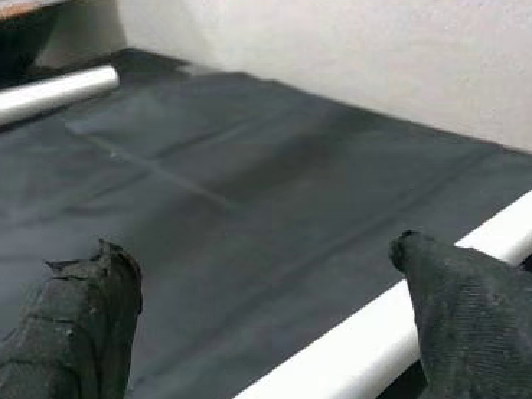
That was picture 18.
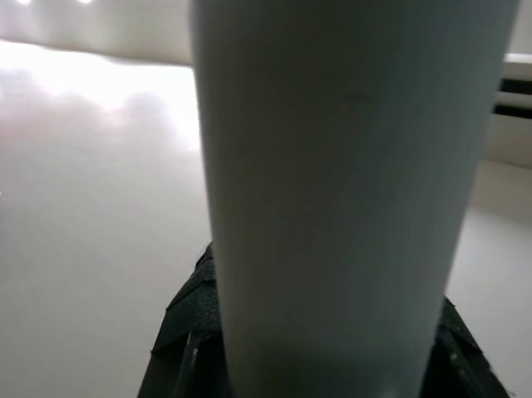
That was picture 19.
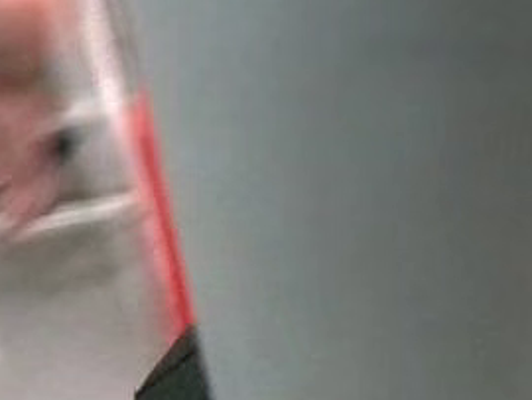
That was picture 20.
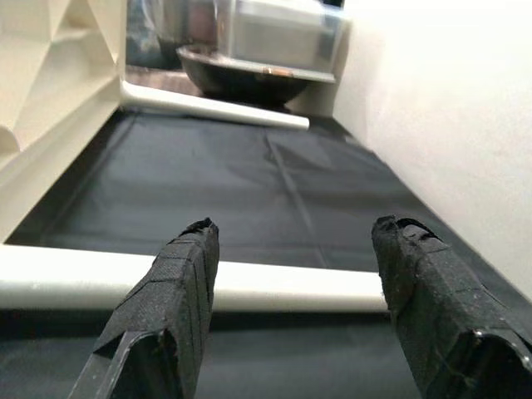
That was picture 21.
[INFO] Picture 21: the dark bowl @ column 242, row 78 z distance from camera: 33.2 inches
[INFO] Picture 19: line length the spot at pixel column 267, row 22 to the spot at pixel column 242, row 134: 0.6 inches
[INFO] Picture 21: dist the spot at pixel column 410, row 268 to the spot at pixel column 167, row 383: 2.3 inches
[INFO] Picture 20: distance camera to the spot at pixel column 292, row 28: 1.8 inches
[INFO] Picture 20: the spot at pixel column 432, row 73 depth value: 1.7 inches
